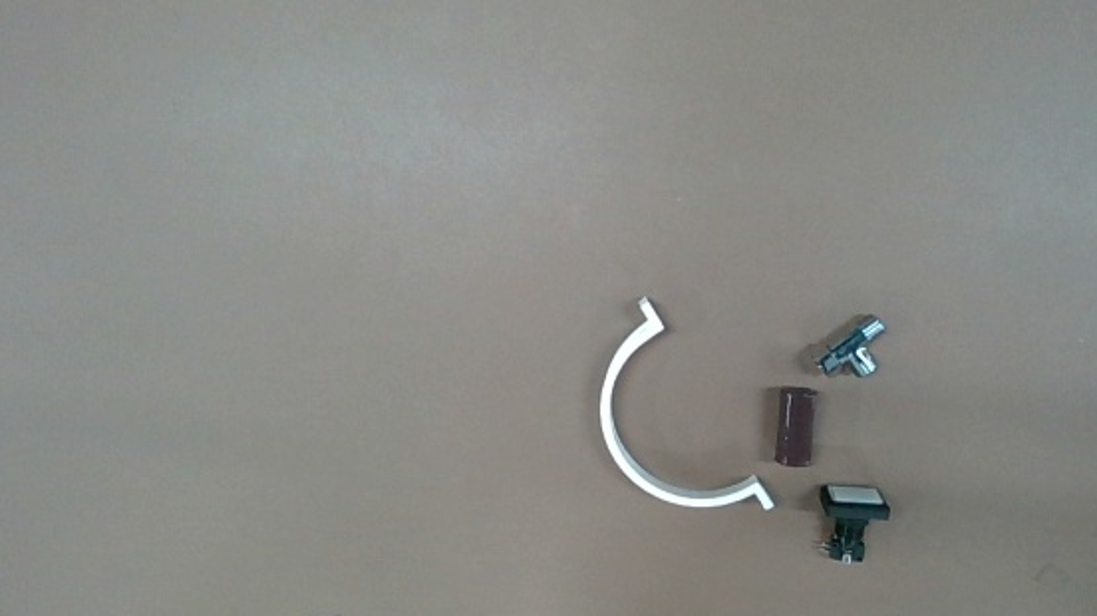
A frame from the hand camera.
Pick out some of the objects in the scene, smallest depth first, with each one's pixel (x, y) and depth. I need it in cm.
1. metal pipe fitting: [847, 346], 60.9 cm
2. white curved plastic piece: [652, 326], 61.2 cm
3. dark brown cylinder: [793, 446], 61.7 cm

